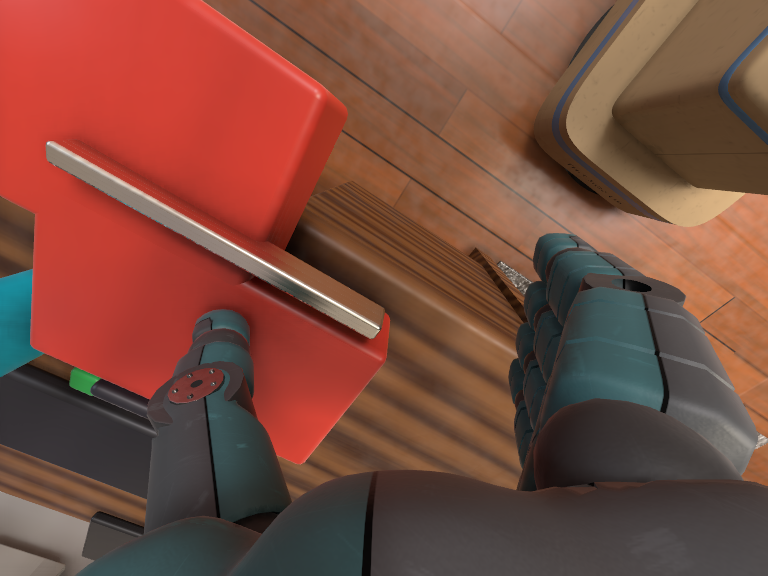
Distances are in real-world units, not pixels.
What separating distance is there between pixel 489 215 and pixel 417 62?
1.616 feet

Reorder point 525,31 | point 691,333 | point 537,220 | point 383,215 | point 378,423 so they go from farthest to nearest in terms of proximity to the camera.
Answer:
point 537,220, point 525,31, point 383,215, point 378,423, point 691,333

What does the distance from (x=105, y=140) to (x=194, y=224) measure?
59mm

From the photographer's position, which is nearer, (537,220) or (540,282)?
(540,282)

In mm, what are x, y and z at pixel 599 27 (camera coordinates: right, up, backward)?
(536, 648, -691)

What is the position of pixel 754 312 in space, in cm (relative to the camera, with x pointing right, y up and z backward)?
(135.0, -8.9, -101.2)

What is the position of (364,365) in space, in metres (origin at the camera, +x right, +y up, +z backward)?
(-0.013, -0.051, -0.183)

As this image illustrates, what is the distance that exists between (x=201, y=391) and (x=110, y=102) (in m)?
0.140

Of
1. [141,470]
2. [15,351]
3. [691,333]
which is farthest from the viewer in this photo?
[141,470]

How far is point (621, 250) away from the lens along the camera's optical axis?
95.3 cm

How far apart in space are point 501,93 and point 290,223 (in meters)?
0.890

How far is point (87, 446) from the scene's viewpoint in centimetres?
35.7

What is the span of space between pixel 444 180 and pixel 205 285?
86.5cm

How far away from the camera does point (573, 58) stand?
732 millimetres

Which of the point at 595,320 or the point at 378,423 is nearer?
the point at 595,320

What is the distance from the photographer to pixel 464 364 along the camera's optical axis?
28.8 centimetres

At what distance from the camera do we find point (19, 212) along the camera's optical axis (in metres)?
0.251

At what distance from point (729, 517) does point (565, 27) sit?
1.082 m

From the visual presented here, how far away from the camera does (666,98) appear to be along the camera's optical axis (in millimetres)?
498

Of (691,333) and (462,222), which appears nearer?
(691,333)

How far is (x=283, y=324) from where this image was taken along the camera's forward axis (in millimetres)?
174

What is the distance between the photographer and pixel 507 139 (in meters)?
0.839

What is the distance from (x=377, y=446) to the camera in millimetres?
351
